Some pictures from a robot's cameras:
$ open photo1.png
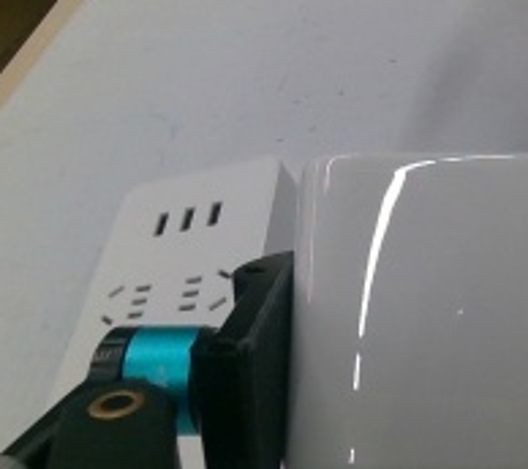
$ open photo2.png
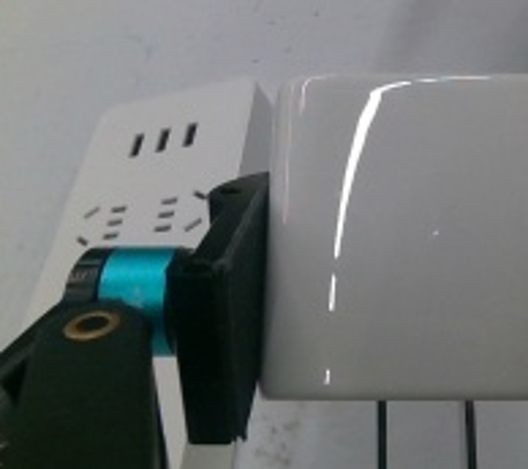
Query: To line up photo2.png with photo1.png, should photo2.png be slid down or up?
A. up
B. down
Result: B
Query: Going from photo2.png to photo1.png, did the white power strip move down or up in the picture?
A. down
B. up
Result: A
